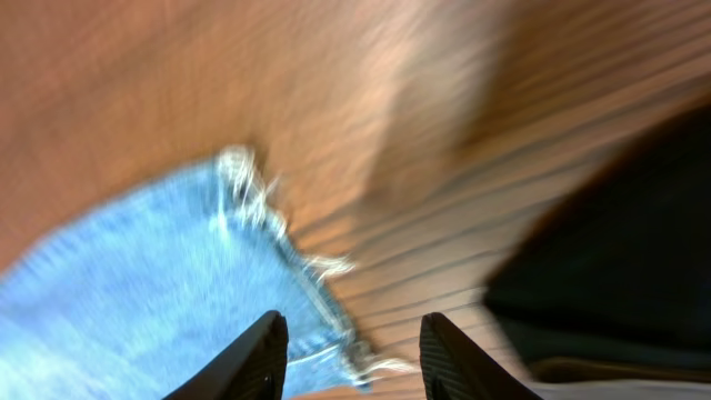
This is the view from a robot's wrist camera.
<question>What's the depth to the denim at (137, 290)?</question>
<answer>0.211 m.</answer>
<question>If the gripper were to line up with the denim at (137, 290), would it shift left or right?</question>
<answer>Left.</answer>
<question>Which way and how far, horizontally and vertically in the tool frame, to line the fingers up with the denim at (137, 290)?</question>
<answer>0.128 m to the left and 0.066 m down.</answer>
